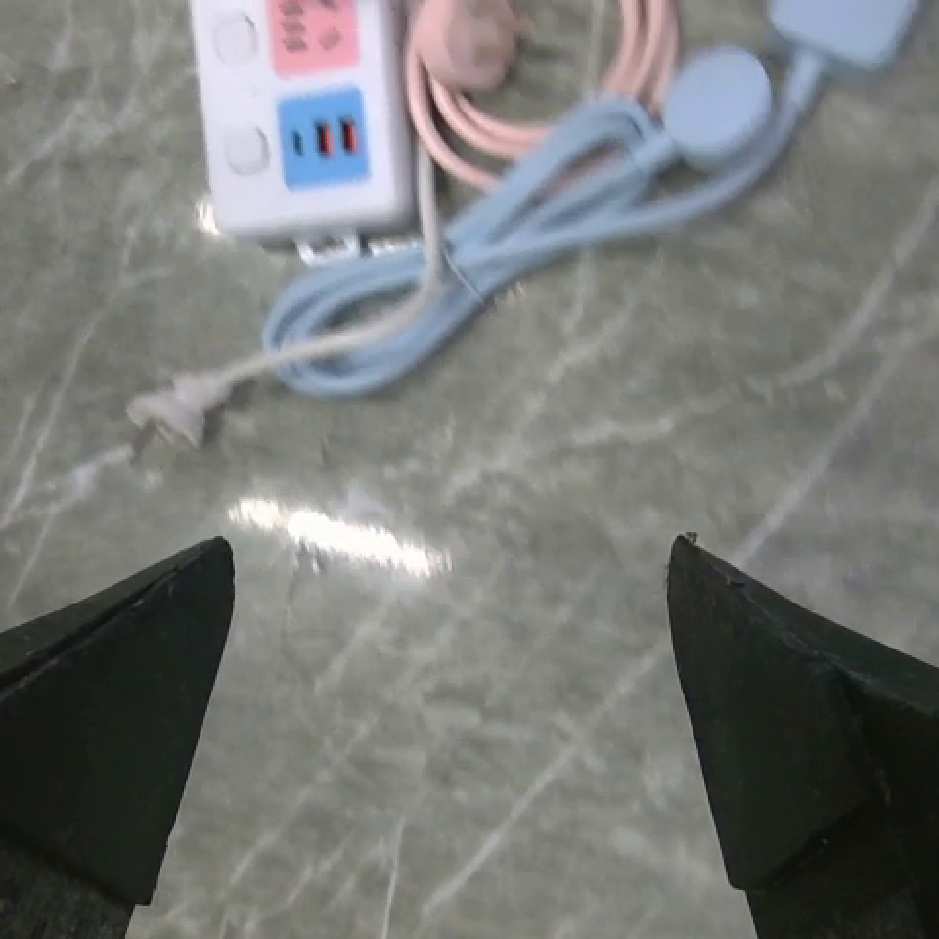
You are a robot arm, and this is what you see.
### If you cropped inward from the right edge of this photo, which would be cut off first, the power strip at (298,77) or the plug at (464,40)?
the plug

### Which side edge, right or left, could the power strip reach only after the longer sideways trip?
right

